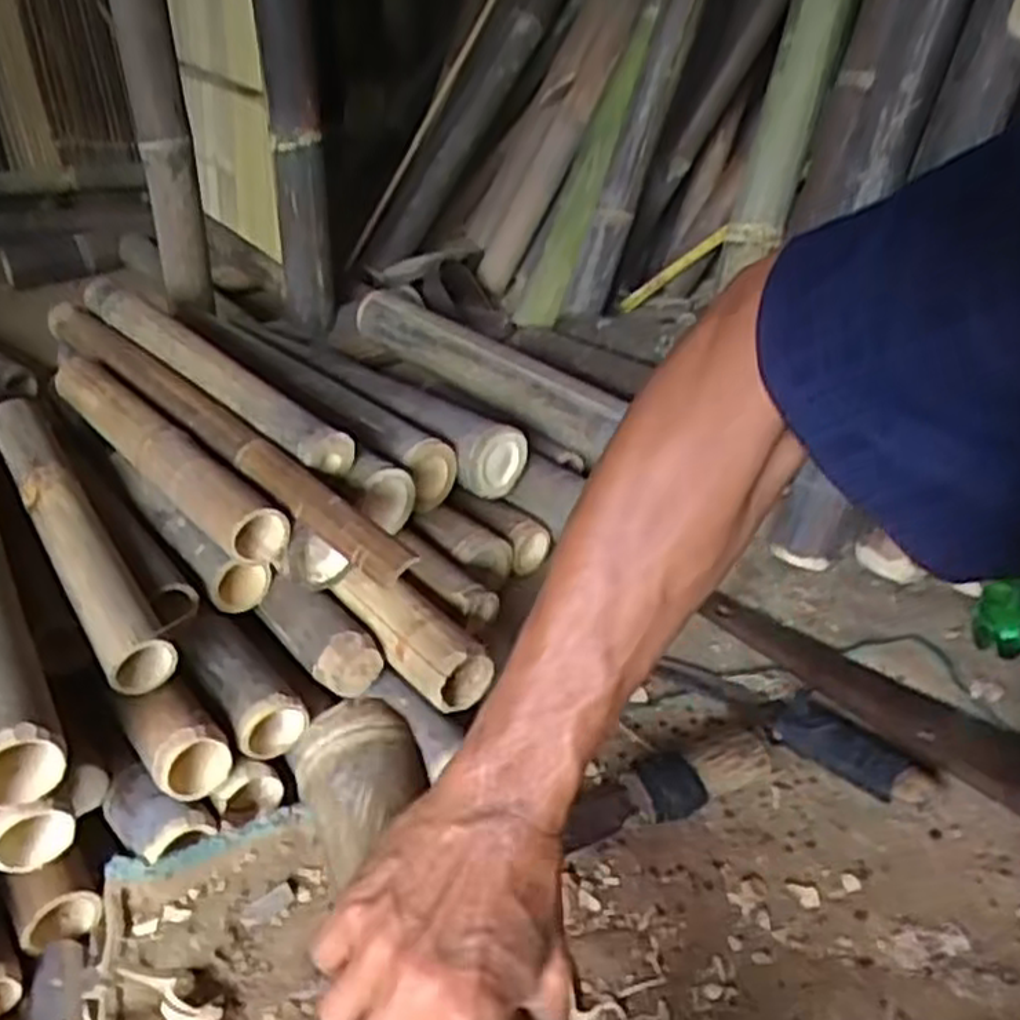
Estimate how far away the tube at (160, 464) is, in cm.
88.0
